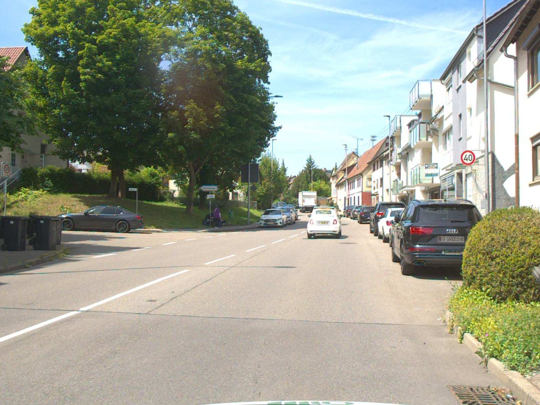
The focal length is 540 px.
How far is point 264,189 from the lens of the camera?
71576mm

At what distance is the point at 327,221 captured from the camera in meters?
26.3

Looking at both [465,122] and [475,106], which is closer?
[475,106]

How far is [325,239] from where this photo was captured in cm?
2540

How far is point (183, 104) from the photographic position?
124 ft

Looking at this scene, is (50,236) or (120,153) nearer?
(50,236)

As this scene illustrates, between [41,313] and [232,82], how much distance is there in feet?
104

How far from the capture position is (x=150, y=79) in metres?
35.7

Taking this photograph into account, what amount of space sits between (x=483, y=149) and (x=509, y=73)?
3195 millimetres

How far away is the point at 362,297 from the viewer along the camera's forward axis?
9.44 m

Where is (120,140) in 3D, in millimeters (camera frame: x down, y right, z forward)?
(-3959, -10043, 36784)

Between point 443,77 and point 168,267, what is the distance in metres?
23.5

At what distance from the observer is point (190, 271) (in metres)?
12.9

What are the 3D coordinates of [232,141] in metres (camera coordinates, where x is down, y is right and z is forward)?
(-4.23, -2.74, 39.61)

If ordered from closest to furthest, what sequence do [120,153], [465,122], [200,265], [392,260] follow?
[200,265] → [392,260] → [465,122] → [120,153]

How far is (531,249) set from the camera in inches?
258

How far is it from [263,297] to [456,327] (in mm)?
3495

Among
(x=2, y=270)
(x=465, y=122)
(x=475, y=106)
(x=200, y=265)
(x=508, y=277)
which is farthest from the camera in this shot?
(x=465, y=122)

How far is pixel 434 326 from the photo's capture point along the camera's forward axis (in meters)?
7.08

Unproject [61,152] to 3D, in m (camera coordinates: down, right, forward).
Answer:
(-3.41, -14.94, 39.35)

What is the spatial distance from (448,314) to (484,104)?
1837 cm

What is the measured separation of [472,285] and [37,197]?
118ft

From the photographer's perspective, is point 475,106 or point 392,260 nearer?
point 392,260
